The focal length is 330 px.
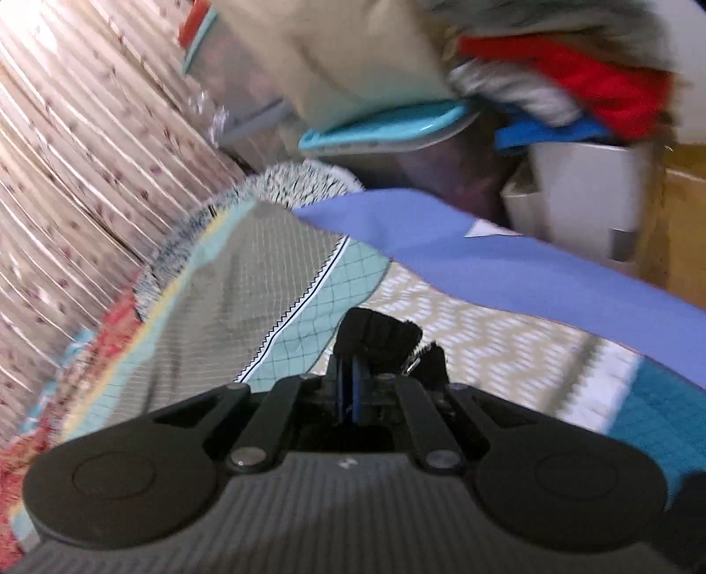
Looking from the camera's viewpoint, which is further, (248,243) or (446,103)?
(248,243)

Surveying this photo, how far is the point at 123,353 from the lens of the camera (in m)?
0.543

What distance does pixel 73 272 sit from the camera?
785 millimetres

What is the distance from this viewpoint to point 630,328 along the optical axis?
219 millimetres

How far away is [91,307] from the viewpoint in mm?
849

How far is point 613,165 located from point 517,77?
13.0 centimetres

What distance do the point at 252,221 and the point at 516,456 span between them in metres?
0.523

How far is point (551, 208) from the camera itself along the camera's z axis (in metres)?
0.319

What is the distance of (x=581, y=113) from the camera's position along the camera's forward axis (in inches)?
8.32

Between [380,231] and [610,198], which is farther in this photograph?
[380,231]

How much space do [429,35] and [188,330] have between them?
51.0 cm

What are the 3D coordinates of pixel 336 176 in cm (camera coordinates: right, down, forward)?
(-1.9, -16.8, 49.2)

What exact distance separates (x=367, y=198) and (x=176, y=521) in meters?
0.441

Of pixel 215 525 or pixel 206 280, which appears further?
pixel 206 280

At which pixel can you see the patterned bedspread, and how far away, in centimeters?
(486, 349), 30.0 centimeters

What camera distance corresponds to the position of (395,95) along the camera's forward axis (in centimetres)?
36.3

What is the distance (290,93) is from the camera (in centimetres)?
42.9

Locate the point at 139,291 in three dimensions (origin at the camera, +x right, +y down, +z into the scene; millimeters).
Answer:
(-479, 15, 644)
